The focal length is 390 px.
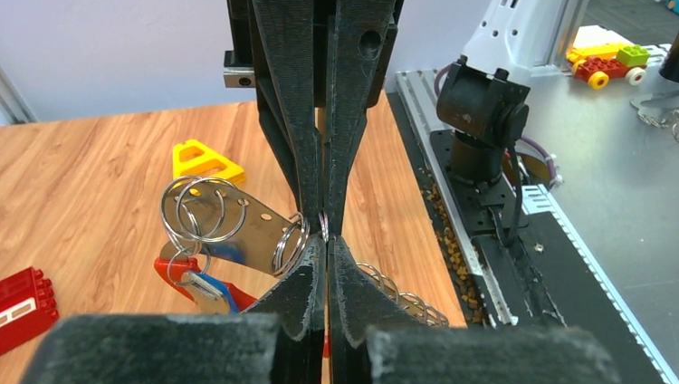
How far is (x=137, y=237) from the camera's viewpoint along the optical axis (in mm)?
467

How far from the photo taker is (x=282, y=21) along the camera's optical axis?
0.13 metres

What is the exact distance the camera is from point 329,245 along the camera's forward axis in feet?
0.43

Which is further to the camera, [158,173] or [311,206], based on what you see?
[158,173]

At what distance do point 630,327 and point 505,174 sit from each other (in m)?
0.22

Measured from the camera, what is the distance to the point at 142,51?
685mm

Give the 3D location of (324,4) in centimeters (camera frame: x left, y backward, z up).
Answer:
(0.5, -13.5, 6.4)

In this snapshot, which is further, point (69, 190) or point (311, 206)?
point (69, 190)

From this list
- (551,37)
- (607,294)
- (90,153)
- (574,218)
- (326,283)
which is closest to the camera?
(326,283)

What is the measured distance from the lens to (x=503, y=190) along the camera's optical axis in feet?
1.58

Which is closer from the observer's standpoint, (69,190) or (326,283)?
(326,283)

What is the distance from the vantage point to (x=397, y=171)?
532 mm

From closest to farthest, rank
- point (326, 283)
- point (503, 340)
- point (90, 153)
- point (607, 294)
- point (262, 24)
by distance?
point (503, 340), point (326, 283), point (262, 24), point (607, 294), point (90, 153)

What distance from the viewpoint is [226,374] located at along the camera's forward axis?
0.03m

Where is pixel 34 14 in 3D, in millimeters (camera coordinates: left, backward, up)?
(502, -631, 293)

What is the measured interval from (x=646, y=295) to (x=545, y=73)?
46.6 cm

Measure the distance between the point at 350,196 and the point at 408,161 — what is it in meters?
0.10

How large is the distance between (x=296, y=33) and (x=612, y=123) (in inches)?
24.49

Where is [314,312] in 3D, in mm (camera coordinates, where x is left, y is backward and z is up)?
(5, -79, -24)

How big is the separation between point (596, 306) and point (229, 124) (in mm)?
554

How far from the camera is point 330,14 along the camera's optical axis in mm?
136

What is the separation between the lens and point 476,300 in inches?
15.67

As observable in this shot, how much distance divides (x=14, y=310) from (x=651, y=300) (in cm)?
63.5
